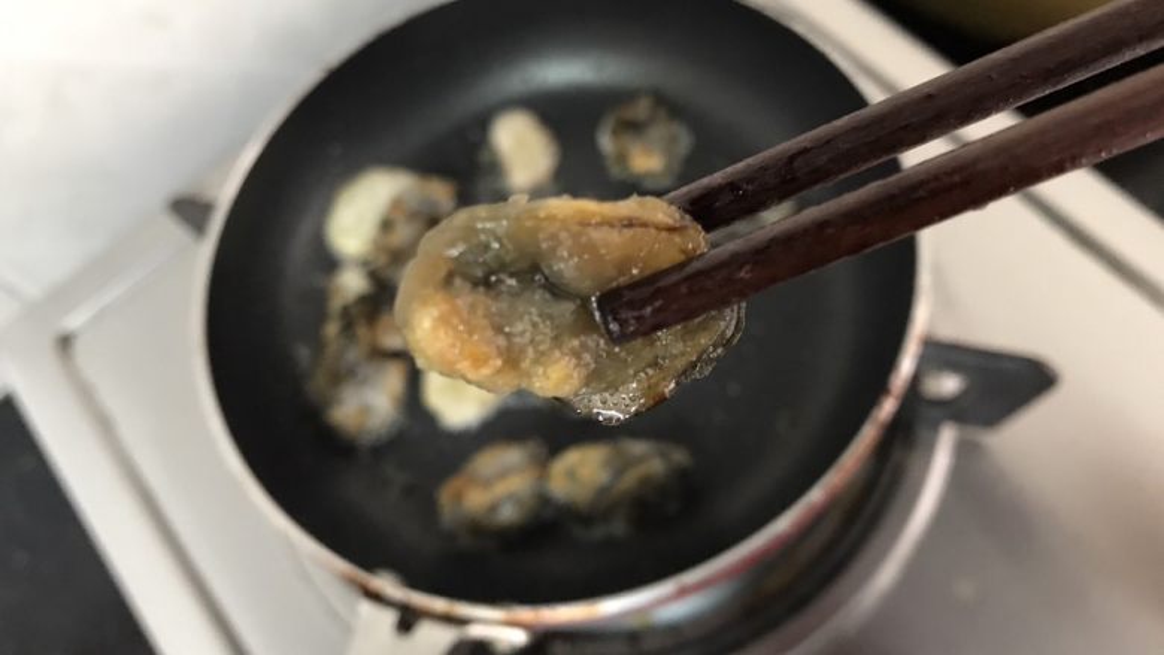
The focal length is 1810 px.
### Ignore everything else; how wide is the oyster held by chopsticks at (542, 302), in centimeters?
3

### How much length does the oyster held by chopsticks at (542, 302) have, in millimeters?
52

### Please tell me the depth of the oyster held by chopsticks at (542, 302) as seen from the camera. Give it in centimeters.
28

